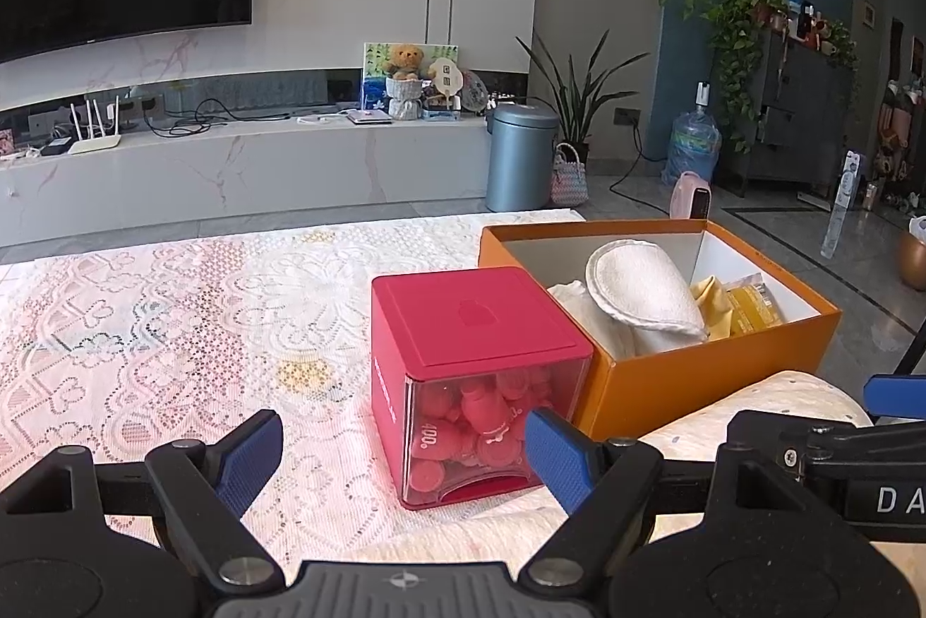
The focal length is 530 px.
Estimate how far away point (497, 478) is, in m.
0.335
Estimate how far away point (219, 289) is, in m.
0.553
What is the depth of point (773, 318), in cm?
41.0
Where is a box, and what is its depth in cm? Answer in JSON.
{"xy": [469, 348], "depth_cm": 28.8}
